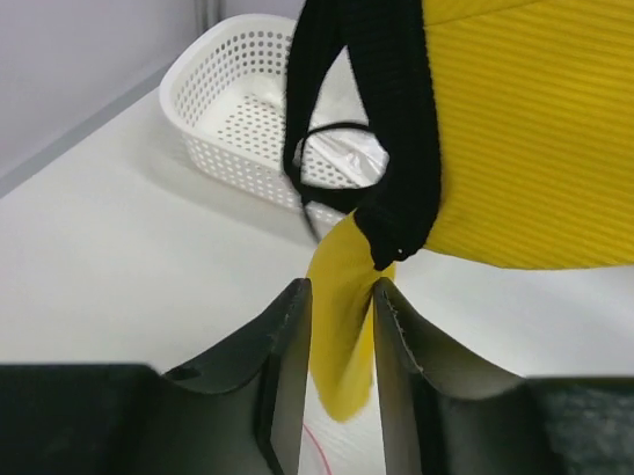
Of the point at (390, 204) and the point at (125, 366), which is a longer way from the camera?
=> The point at (390, 204)
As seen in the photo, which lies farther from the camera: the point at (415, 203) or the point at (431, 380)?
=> The point at (415, 203)
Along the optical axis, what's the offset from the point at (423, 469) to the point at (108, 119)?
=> Approx. 19.1 inches
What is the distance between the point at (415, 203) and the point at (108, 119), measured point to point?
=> Approx. 20.9 inches
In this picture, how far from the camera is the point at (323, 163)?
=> Approx. 21.6 inches
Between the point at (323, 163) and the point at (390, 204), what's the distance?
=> Approx. 17.4 inches
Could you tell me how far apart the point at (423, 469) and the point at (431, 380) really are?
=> Approx. 0.5 inches
